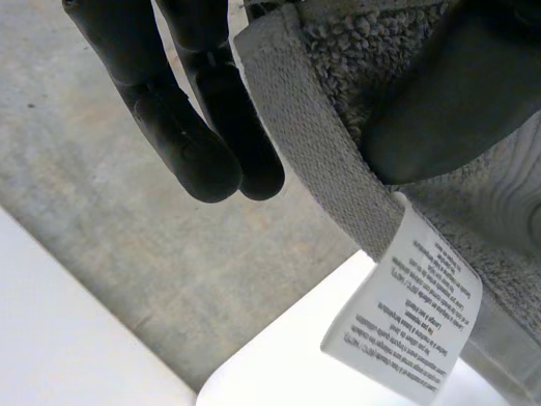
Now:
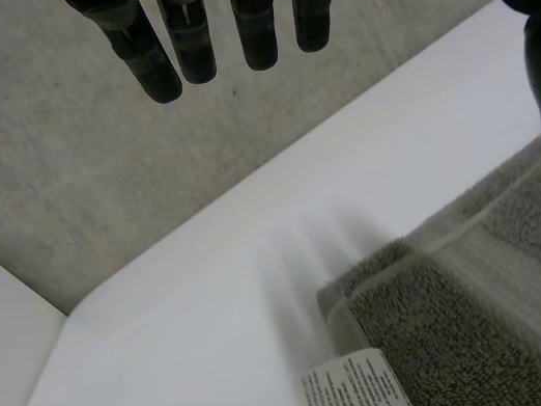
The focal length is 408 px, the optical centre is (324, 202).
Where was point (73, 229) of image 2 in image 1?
[202, 319]
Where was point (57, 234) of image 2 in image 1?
[190, 323]
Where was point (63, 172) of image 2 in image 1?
[197, 274]
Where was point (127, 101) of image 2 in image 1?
[245, 215]
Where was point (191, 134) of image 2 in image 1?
[292, 237]
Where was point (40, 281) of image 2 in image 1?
[176, 364]
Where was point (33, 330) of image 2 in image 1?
[177, 405]
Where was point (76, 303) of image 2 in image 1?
[203, 382]
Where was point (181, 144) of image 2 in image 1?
[285, 245]
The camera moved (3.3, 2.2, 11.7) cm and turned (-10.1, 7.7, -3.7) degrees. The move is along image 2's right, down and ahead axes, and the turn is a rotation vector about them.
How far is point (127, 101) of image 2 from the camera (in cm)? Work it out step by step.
Same point in image 1: (245, 215)
Lens distortion: small
Corrected for the turn = (245, 215) rotated by (10.1, -7.7, 3.7) degrees = (187, 135)
Parallax in x = 187 − 127 = 60 px
Pixels from centre = 187 − 324 = -137 px
Depth = (focal length × move right − pixels from centre × move ahead) ÷ parallax = (408 × 3.3 − (-137) × 11.7) ÷ 60 = (1346.4 − (-1602.9)) ÷ 60 = 2949.3 ÷ 60 = 49.2 cm
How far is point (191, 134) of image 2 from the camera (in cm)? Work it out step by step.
Same point in image 1: (292, 237)
Lens distortion: small
Corrected for the turn = (292, 237) rotated by (10.1, -7.7, 3.7) degrees = (236, 161)
Parallax in x = 236 − 191 = 45 px
Pixels from centre = 236 − 324 = -88 px
Depth = (focal length × move right − pixels from centre × move ahead) ÷ parallax = (408 × 3.3 − (-88) × 11.7) ÷ 45 = (1346.4 − (-1029.6)) ÷ 45 = 2376 ÷ 45 = 52.8 cm
